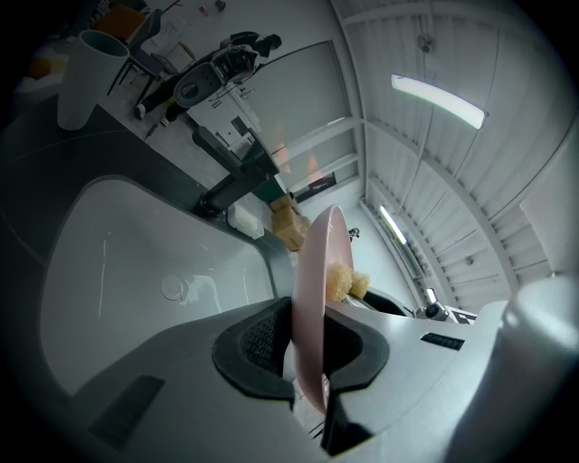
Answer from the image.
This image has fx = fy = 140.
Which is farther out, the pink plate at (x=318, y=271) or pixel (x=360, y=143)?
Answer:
Probably pixel (x=360, y=143).
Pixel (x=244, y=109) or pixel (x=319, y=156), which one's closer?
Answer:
Pixel (x=244, y=109), I think.
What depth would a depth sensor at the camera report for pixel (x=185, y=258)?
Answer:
Pixel (x=185, y=258) sits about 0.20 meters away.
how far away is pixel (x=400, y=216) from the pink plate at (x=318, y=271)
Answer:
It's about 3.80 meters.
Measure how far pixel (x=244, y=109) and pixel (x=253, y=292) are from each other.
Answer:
About 2.13 meters, straight-line.
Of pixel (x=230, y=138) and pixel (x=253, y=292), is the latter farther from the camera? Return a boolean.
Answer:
False
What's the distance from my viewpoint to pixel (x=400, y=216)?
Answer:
Maybe 2.85 meters.
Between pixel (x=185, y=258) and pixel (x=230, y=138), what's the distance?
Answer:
About 2.13 meters, straight-line.
